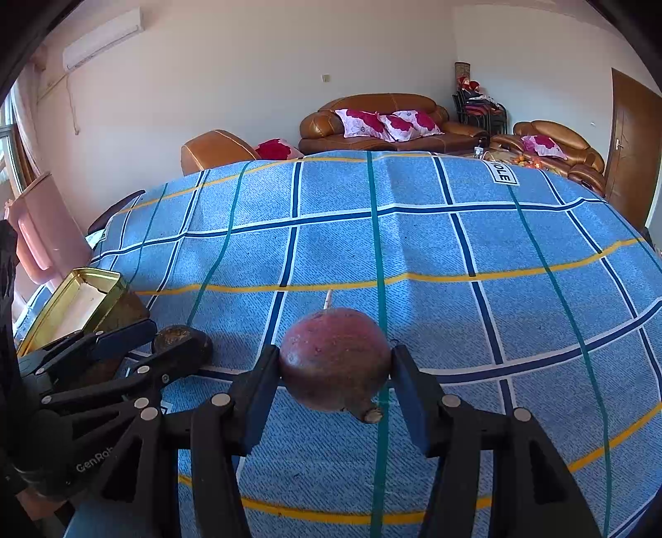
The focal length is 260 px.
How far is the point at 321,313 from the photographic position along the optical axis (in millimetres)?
111

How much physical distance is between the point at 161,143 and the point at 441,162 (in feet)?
7.954

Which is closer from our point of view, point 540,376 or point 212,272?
point 540,376

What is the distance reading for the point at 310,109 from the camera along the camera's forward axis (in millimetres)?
2163

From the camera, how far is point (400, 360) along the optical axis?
0.329 feet

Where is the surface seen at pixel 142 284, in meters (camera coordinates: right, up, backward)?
(-0.229, 0.000, -0.242)

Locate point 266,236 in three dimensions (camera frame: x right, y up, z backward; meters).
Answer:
(-0.067, 0.048, -0.243)

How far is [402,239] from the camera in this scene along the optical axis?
211 mm

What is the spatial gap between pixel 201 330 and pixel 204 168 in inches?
43.95

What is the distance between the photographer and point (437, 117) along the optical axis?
8.052ft

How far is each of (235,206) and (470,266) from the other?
9.68 inches

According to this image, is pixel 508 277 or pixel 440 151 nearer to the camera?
pixel 508 277

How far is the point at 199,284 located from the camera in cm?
21.4

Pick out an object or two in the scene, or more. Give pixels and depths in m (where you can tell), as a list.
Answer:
- pink jug (45,236)
- blue checked cloth (413,248): 0.205 m
- reddish-purple fruit (335,360): 0.094 m

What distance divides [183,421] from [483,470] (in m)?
0.136

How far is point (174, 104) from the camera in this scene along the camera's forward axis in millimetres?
1462

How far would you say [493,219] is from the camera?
201 mm

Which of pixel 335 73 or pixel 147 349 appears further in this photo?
pixel 335 73
